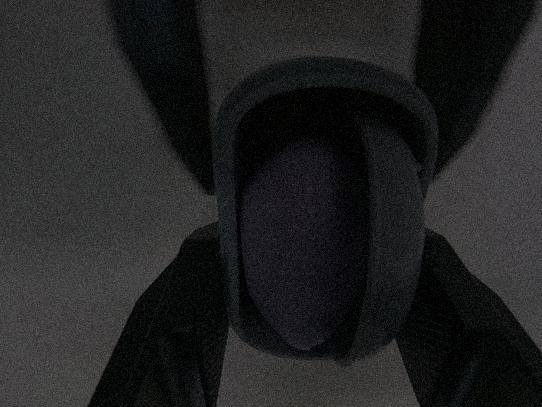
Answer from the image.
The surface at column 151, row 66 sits 2.7 in from the camera.
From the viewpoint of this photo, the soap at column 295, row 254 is 2.3 in away.
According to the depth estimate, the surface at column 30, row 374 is 6.0 in from the camera.
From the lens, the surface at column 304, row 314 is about 2.4 in away.
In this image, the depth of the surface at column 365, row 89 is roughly 2.2 in.
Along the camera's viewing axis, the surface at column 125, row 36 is 2.6 in out.
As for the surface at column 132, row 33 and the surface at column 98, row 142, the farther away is the surface at column 98, row 142.
